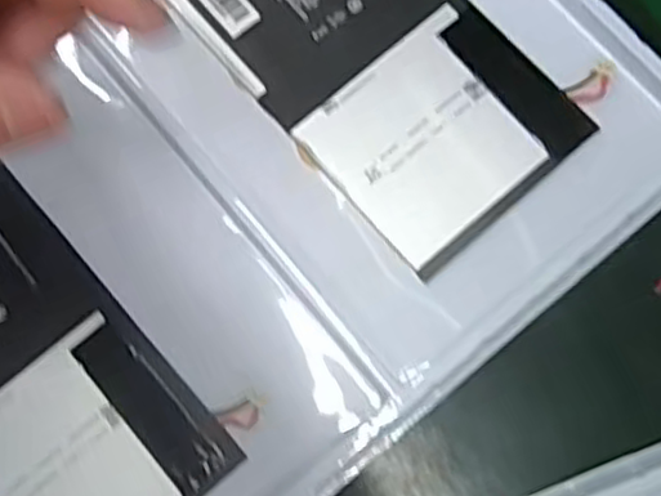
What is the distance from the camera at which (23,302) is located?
31.8 cm

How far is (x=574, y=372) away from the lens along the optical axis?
0.336m

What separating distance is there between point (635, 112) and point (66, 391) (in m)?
0.239

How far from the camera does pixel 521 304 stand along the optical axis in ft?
1.031

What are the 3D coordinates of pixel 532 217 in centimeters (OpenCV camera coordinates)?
(7.6, -1.2, 32.3)

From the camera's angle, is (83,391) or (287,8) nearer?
(83,391)

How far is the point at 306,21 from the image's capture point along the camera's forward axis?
1.121 ft

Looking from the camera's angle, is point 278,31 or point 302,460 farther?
point 278,31

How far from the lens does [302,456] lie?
306mm

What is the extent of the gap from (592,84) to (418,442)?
155 mm

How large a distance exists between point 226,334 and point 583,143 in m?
0.155

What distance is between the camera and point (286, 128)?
33.3 centimetres

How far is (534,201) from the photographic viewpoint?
0.326 metres

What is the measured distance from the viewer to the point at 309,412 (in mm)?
311

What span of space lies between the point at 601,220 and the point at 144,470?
0.190m

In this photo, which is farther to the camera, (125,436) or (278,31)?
(278,31)

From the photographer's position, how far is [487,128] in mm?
332

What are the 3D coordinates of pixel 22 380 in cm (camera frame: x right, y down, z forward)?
(-11.3, 4.9, 31.1)

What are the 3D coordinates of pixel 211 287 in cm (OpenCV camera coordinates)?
(-4.5, 1.5, 32.1)

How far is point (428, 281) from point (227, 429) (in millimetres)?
92
